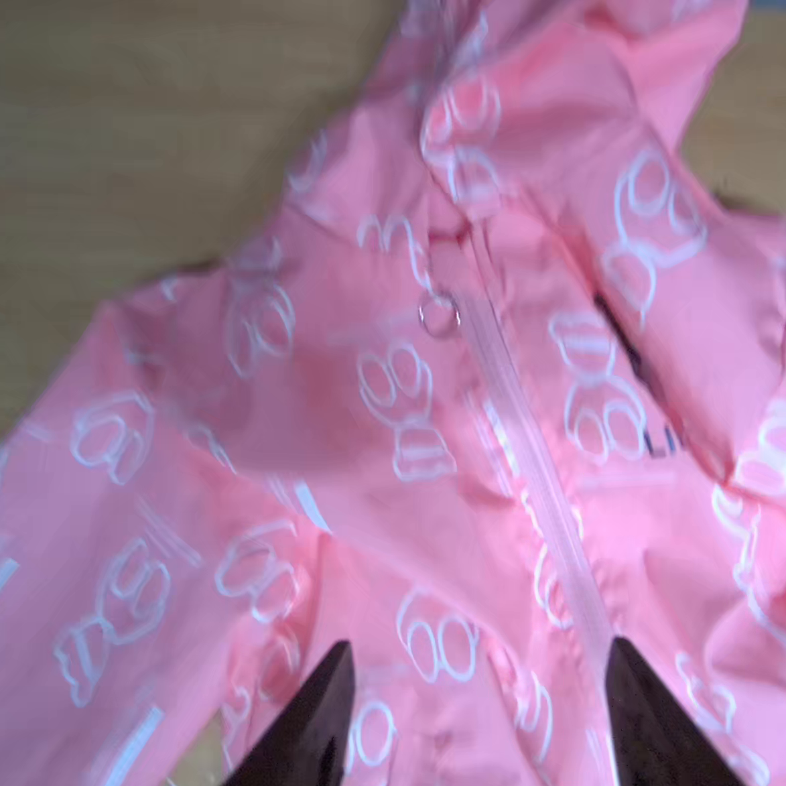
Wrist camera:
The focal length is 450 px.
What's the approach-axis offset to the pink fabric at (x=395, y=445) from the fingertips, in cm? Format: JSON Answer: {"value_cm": 11.5}
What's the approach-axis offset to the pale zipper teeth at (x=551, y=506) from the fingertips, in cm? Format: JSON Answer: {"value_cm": 10.3}
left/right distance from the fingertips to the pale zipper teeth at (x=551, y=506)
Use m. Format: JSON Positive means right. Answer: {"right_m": 0.042}
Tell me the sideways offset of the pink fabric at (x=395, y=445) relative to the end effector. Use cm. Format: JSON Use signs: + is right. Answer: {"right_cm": -3.0}
